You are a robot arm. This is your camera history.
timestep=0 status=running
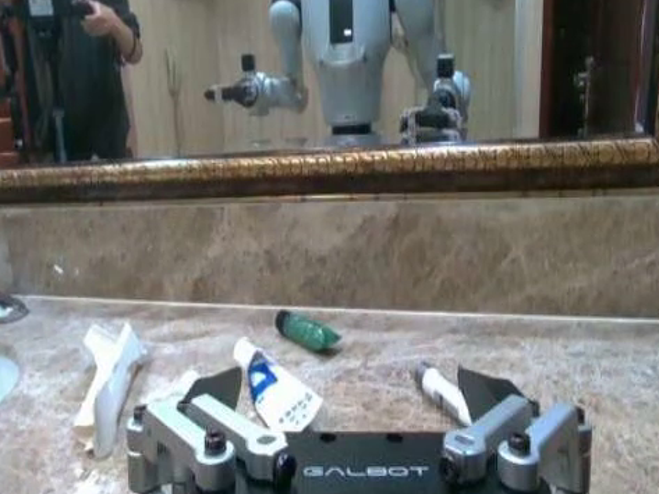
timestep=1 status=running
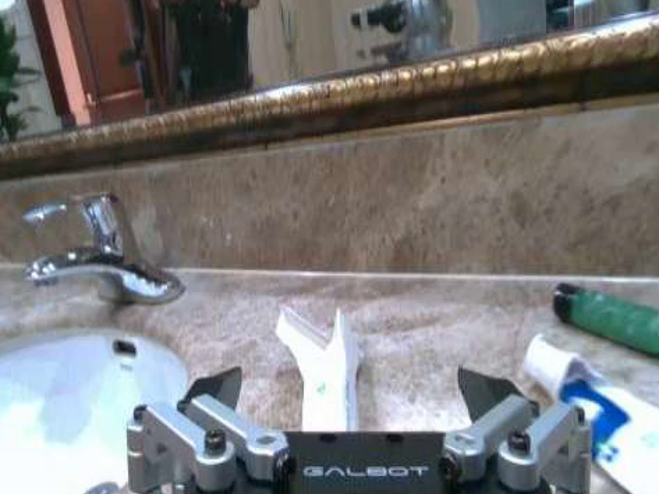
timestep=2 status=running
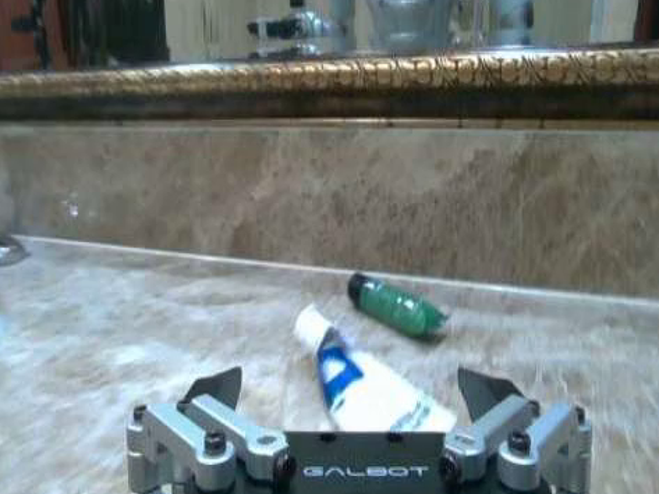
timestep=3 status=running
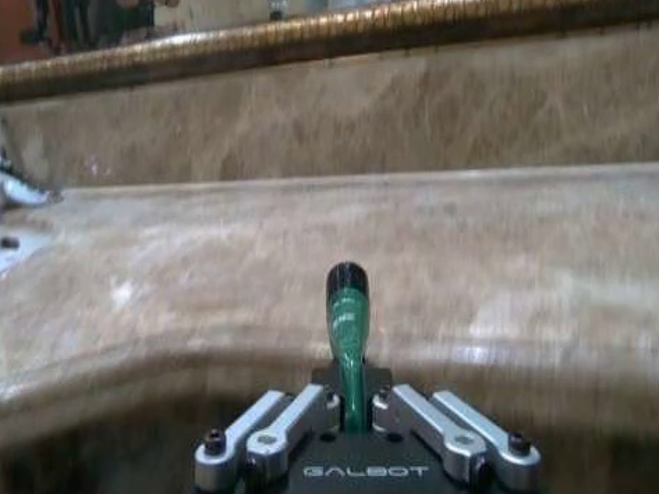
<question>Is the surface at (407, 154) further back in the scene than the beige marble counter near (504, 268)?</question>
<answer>yes</answer>
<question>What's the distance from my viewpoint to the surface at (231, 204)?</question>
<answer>Maybe 24.7 inches.</answer>
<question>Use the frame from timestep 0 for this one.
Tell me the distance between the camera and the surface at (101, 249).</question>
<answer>The surface at (101, 249) sits about 29.8 inches away.</answer>
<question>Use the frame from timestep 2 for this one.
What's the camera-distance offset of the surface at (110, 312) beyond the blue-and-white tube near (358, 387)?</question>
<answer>Looks like 5.3 inches.</answer>
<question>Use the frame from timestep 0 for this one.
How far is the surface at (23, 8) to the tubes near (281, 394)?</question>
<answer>Roughly 64.2 inches in a straight line.</answer>
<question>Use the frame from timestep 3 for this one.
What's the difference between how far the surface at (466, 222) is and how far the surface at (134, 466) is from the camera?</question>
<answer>That's about 5.5 inches.</answer>
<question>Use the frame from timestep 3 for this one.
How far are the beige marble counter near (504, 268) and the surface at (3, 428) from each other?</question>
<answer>Approximately 15.0 inches.</answer>
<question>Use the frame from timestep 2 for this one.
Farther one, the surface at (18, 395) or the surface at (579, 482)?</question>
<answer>The surface at (18, 395) is the farther one.</answer>
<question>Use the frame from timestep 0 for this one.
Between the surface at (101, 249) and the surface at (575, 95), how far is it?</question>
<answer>roughly 58.1 inches</answer>
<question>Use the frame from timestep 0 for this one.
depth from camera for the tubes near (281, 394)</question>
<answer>The camera is 19.3 inches from the tubes near (281, 394).</answer>
